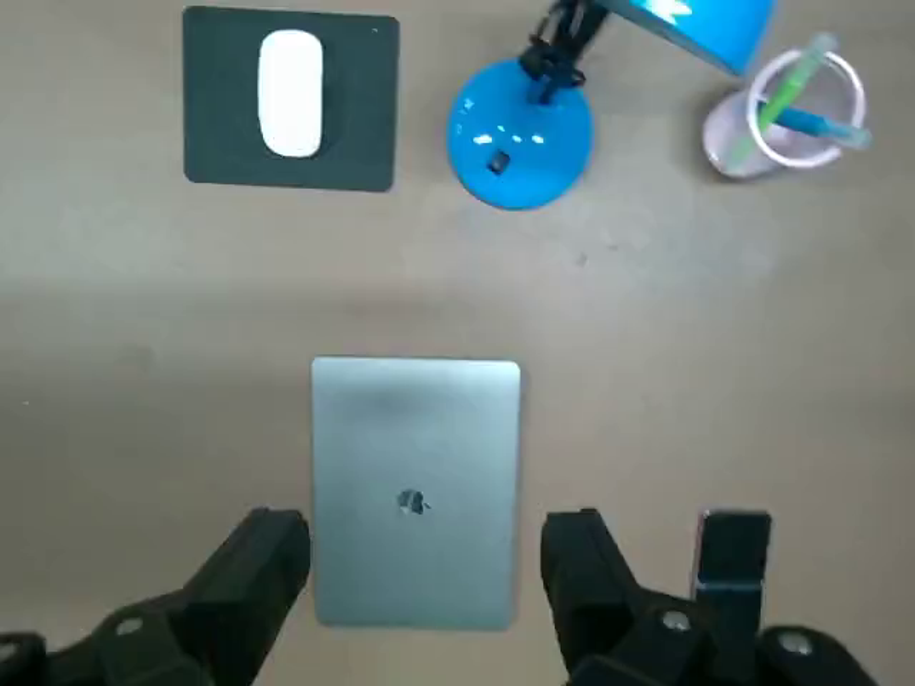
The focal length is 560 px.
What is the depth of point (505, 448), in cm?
57.3
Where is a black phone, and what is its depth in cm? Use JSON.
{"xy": [737, 550], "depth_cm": 58.7}
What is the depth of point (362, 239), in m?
0.549
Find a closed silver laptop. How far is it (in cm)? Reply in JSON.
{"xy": [416, 470], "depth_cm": 57.8}
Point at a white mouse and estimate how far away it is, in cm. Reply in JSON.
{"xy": [290, 93], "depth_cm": 50.6}
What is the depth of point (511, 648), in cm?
60.8
